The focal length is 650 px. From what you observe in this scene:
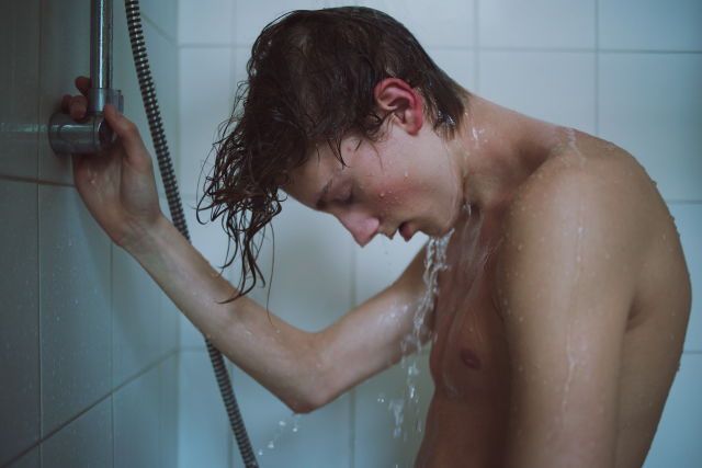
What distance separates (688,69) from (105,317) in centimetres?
117

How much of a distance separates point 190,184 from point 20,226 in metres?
0.62

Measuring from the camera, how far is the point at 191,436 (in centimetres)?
129

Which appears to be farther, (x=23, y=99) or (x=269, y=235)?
(x=269, y=235)

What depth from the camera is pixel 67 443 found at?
30.0 inches

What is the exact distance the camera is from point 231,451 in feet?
4.22

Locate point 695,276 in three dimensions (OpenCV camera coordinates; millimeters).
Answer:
(696, 86, 1309)

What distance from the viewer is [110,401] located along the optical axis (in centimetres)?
92

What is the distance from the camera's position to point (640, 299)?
0.69m

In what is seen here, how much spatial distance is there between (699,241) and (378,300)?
71 centimetres

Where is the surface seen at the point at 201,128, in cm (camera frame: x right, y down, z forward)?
(-29, -20, 126)

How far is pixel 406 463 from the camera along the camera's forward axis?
1301 mm

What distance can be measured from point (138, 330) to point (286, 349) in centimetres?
27

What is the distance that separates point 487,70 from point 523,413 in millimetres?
811

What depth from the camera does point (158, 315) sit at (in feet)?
3.81

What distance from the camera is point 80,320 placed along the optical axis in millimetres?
805

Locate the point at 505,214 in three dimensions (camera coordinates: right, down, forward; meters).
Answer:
(0.17, -0.02, 0.73)

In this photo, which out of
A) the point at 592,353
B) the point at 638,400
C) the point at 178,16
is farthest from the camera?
the point at 178,16

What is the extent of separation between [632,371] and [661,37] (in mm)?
846

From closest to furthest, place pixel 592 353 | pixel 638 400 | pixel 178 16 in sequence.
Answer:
pixel 592 353, pixel 638 400, pixel 178 16

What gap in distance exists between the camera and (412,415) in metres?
1.31

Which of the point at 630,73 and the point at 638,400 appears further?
the point at 630,73
